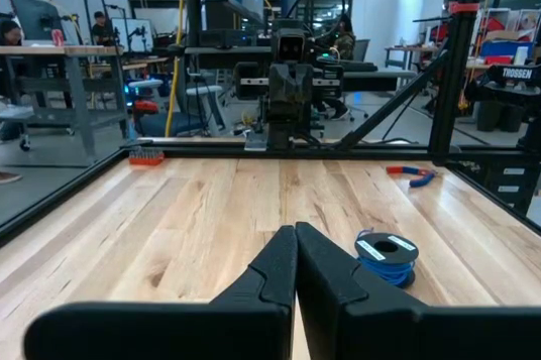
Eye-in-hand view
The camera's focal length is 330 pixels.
The small dark spool at pixel x=399, y=255 is roughly 6.7 cm across.
From where the picture was taken, the small dark spool at pixel x=399, y=255 is about 35.0 cm away.
